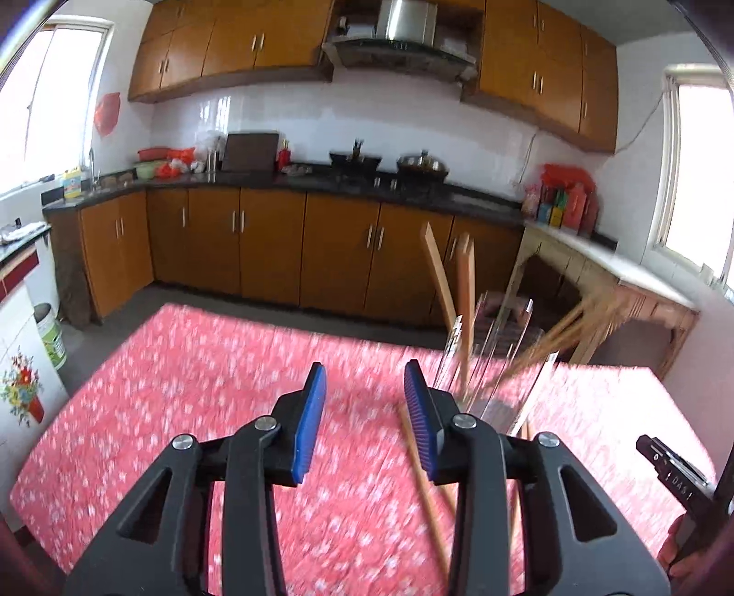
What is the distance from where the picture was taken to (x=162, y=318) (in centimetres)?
41.8

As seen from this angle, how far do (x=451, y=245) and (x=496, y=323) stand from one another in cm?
115.4

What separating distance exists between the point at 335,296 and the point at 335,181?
648 millimetres

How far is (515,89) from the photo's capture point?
112.6cm

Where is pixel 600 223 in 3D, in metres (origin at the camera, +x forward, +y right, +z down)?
(1.430, 1.649, -0.526)

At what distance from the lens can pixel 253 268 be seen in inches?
60.42

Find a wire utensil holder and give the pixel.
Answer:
(496, 367)

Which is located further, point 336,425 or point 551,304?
point 551,304

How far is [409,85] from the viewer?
1.49m

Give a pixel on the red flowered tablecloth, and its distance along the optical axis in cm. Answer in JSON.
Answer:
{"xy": [193, 390], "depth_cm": 31.2}

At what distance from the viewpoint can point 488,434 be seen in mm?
69

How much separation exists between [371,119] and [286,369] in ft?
5.86

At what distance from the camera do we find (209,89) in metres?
1.44

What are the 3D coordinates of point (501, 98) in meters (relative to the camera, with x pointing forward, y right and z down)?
(1.187, 0.773, -1.144)

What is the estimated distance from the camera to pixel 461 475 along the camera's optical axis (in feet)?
0.20

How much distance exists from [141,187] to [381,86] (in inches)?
67.10

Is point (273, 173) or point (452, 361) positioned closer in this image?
point (452, 361)

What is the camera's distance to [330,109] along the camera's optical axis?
159.5 cm

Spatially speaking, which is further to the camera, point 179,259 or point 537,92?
point 179,259
